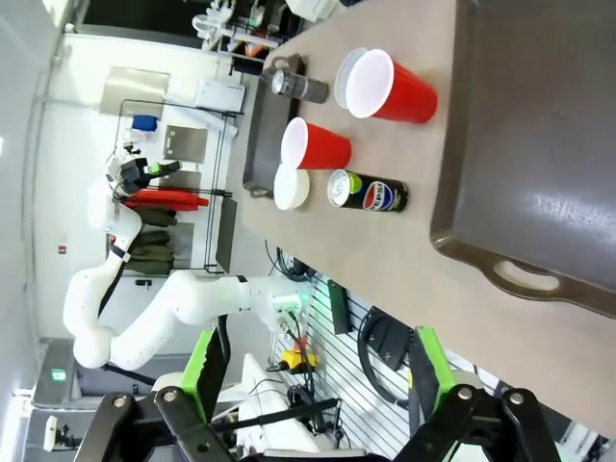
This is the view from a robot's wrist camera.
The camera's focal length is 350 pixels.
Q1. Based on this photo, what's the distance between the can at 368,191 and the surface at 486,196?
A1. About 0.16 m

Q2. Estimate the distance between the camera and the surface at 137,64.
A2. About 3.79 m

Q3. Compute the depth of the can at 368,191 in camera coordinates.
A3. About 0.47 m

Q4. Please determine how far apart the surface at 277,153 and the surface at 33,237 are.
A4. About 4.45 m

